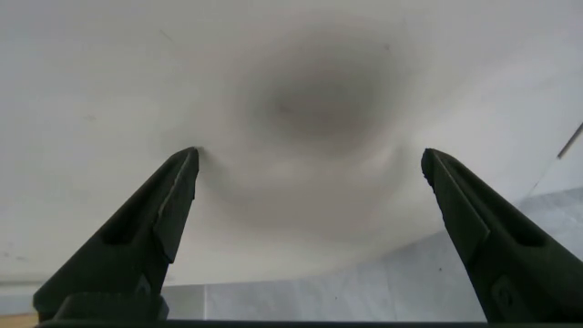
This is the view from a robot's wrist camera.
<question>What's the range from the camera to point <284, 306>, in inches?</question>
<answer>31.1 in</answer>
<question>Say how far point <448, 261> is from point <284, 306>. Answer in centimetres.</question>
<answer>41.9 cm</answer>
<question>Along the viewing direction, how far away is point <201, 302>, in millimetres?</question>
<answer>862 mm</answer>
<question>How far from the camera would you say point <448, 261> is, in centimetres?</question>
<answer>62.9 cm</answer>
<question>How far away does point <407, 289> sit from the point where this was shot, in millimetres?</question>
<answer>656 mm</answer>
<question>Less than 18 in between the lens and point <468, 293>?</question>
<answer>nope</answer>
